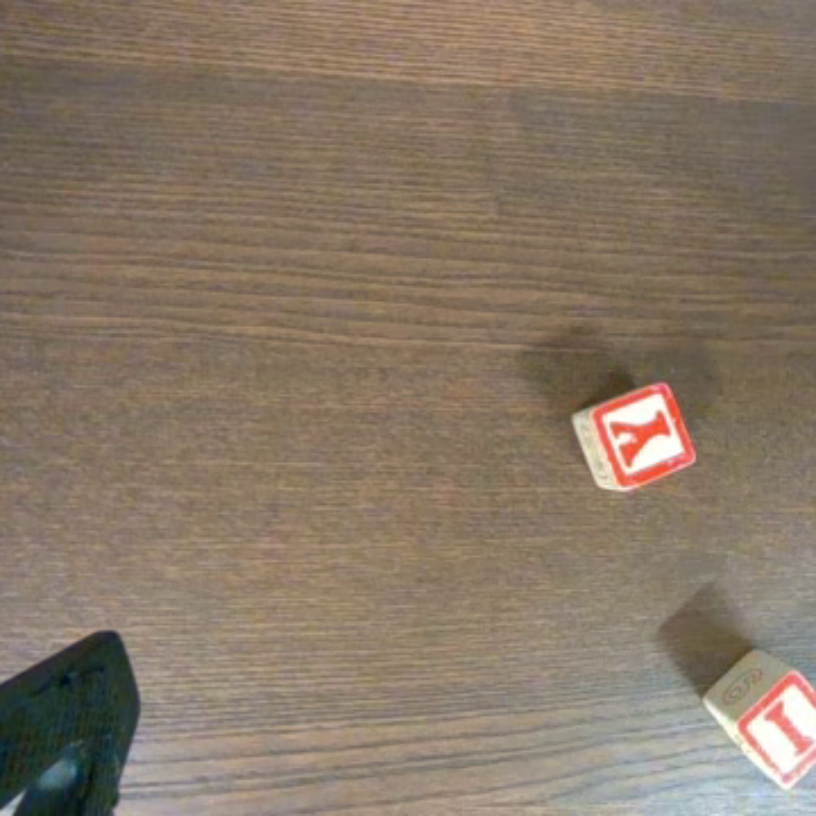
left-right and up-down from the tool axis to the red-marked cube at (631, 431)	1.8 inches right; 1.8 inches down.
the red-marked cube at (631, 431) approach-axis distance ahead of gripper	6.0 inches.
